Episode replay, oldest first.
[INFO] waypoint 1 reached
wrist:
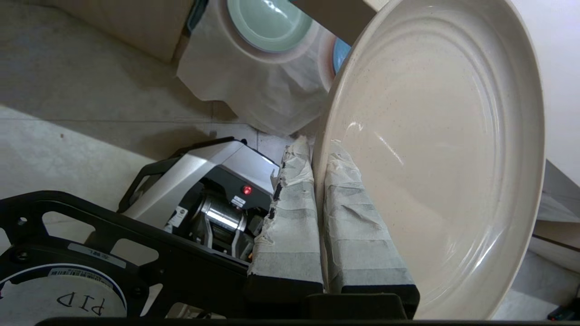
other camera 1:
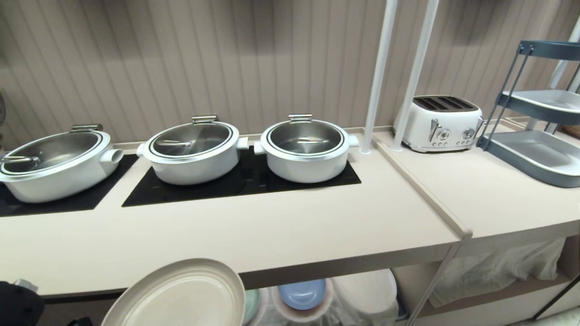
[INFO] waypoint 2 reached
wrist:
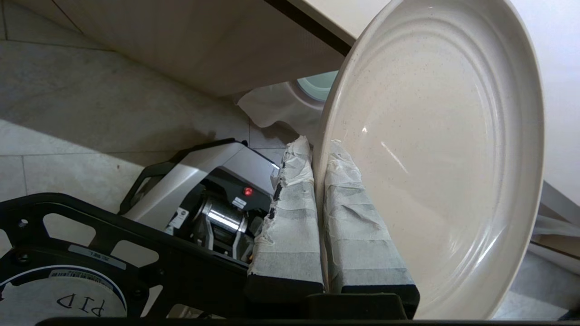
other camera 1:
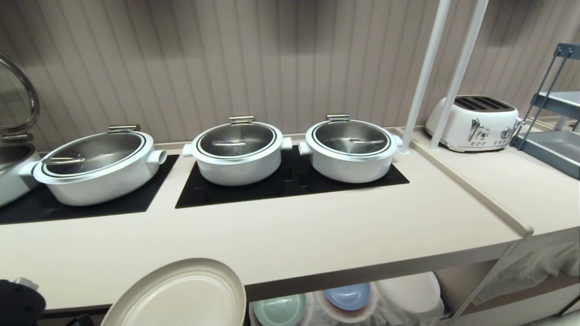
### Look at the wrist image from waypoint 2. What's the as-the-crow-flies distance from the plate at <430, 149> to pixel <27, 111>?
111.2 cm

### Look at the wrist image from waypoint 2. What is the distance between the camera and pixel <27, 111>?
86.5 cm

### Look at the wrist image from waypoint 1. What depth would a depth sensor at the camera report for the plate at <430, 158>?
18.7 cm

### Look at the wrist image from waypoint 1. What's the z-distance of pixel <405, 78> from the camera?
17.1 cm

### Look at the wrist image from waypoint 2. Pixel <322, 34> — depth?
28.0 cm

